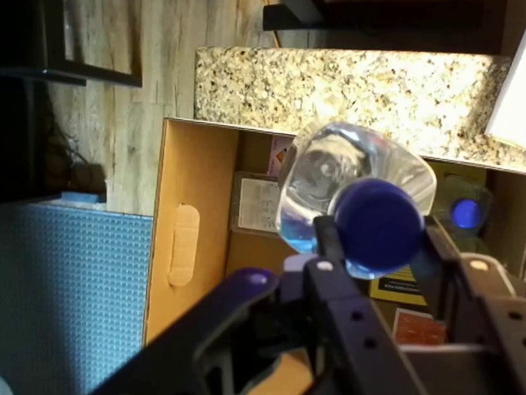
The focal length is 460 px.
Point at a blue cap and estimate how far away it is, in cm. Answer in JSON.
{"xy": [377, 215], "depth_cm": 15.5}
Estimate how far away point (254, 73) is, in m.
0.72
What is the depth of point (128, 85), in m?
1.64
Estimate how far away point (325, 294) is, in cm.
11.1
